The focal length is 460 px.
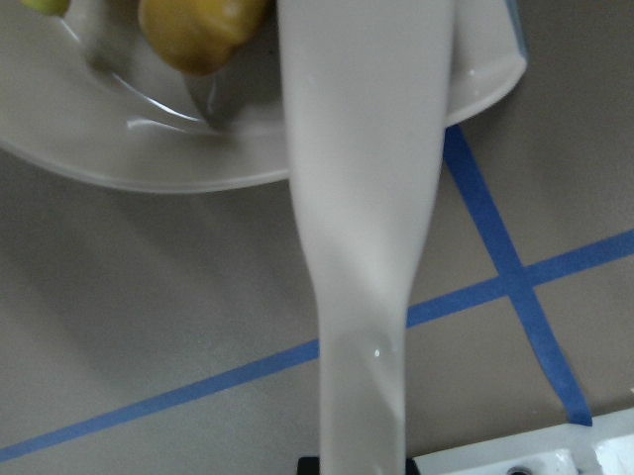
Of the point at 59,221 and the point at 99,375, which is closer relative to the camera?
the point at 59,221

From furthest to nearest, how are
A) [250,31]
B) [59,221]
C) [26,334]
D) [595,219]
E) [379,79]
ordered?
[26,334]
[59,221]
[595,219]
[250,31]
[379,79]

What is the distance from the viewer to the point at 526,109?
0.16 metres

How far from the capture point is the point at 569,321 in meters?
0.19

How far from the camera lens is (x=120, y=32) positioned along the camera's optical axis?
18.1 cm

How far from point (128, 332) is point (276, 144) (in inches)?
5.55

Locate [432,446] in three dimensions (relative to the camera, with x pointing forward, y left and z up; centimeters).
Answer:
(23.7, -5.9, -10.9)

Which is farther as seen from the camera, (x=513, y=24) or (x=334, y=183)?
(x=513, y=24)

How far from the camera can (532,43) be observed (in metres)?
0.15

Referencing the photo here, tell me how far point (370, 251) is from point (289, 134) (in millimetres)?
36

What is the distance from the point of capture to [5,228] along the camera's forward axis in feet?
0.78

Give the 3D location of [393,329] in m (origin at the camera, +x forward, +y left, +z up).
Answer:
(0.120, -0.020, -0.024)

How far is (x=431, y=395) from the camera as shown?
22.4cm

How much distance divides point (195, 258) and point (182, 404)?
0.322 ft

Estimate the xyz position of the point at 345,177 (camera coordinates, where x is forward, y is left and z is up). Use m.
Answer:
(0.114, -0.007, 0.015)

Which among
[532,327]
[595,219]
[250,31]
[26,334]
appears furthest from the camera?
[26,334]

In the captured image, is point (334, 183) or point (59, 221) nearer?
point (334, 183)

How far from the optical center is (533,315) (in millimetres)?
196

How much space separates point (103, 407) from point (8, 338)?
6.9cm

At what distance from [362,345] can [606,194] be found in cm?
11.7

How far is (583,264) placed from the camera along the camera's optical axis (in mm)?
182

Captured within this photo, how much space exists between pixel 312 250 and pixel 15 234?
0.20m

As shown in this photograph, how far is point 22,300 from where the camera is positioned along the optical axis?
0.26m
